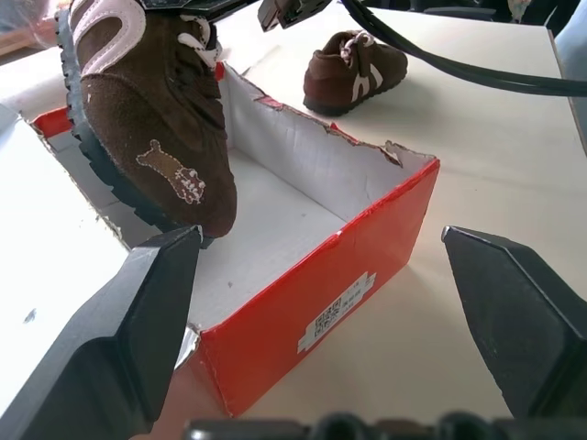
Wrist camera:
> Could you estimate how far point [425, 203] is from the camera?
17.6 cm
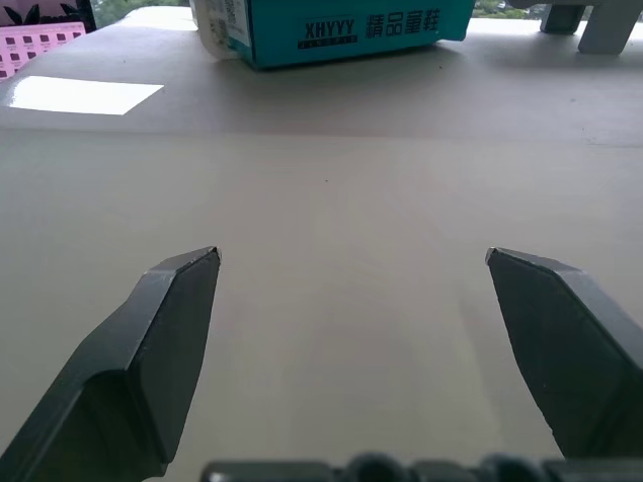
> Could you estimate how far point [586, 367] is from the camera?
6.7 cm
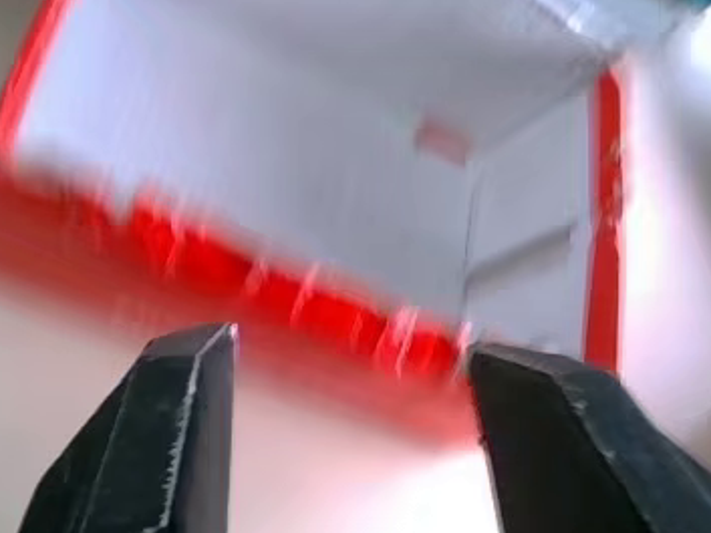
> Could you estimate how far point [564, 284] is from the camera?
25.4 cm
